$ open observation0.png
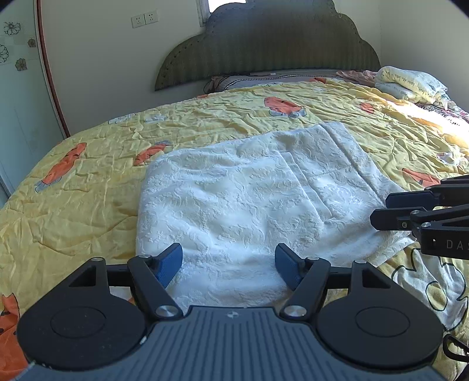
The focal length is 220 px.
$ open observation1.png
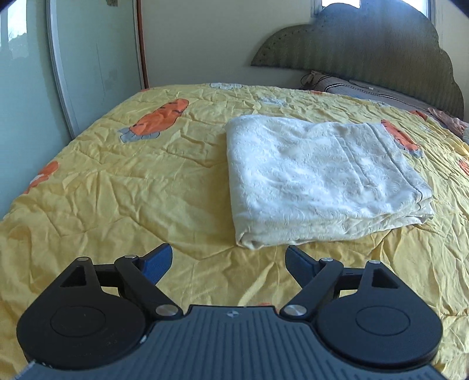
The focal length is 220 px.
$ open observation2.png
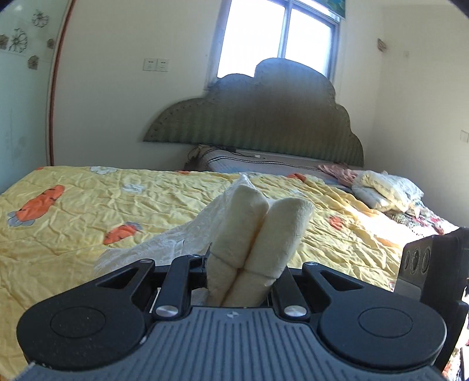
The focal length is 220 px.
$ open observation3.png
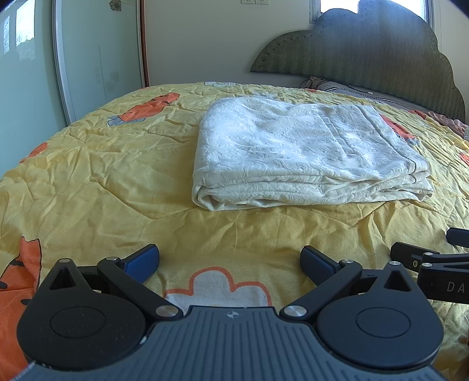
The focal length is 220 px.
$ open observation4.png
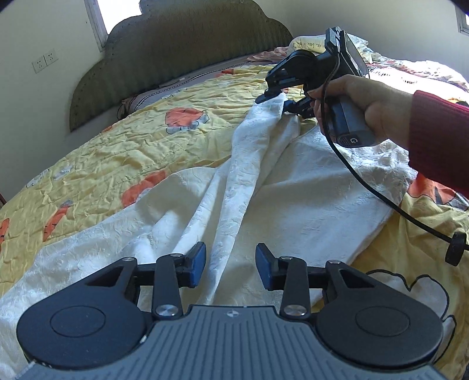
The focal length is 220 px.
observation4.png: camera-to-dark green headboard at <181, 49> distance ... 122 cm.
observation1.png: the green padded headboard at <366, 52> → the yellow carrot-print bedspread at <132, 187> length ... 157 cm.
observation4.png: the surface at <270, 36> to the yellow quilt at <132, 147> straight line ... 183 cm.
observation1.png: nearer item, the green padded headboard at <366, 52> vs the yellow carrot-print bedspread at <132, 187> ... The yellow carrot-print bedspread.
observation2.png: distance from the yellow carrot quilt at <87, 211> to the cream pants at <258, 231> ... 48 cm.
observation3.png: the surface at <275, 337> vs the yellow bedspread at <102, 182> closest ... The surface at <275, 337>.
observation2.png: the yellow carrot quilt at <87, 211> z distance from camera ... 42 cm.
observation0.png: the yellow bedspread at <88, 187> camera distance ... 31 cm.
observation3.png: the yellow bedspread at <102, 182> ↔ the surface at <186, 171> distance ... 9 cm.
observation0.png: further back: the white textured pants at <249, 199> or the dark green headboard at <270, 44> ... The dark green headboard.
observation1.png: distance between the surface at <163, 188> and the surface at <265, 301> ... 17 cm.
